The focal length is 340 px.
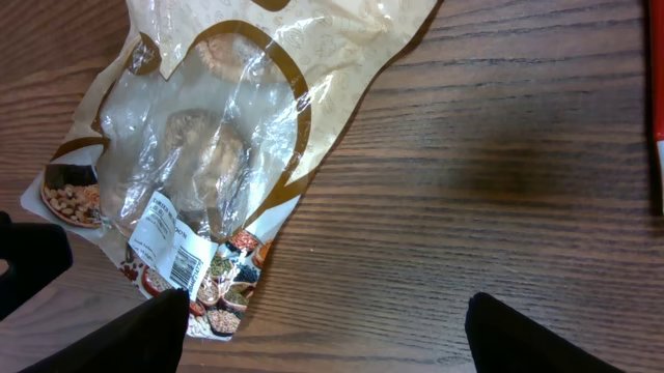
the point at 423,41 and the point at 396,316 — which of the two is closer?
the point at 423,41

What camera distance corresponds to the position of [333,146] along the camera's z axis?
0.16 meters

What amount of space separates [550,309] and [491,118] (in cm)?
7.8

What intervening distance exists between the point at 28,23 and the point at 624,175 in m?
0.35

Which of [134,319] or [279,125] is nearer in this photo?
[134,319]

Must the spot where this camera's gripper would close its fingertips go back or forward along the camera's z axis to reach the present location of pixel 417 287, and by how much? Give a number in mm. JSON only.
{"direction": "forward", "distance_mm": 56}

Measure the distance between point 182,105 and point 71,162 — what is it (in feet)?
0.26

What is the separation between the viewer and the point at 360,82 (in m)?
0.15

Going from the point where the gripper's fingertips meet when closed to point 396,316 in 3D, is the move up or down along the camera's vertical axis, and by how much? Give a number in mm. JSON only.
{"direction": "down", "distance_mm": 27}

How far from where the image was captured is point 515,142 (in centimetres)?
12.6

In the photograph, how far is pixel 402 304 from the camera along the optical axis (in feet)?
0.51

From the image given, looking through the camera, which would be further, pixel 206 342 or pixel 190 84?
pixel 206 342

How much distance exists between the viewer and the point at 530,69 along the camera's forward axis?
0.12 m

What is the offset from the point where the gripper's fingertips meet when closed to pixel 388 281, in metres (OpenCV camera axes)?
(0.028, 0.010, 0.061)

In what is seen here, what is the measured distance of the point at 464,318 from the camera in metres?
0.14

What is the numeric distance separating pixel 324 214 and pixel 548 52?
4.35 inches

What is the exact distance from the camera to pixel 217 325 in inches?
6.98

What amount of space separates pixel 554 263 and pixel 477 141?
5.5 cm

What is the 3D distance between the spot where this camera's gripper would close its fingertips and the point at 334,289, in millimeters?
75

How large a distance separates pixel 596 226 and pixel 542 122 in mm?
42

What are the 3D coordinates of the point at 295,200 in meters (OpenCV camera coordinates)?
(-0.016, 0.008, 0.164)

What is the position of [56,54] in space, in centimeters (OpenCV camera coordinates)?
(-18.5, -8.9, 22.6)

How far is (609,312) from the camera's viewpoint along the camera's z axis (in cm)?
12.2

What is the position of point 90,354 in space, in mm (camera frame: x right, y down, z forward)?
(-43, 30, 60)

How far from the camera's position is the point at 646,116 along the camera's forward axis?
0.11 meters

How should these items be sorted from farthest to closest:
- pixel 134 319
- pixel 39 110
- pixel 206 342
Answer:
pixel 39 110, pixel 206 342, pixel 134 319

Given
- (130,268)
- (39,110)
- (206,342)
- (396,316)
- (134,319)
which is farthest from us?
(39,110)
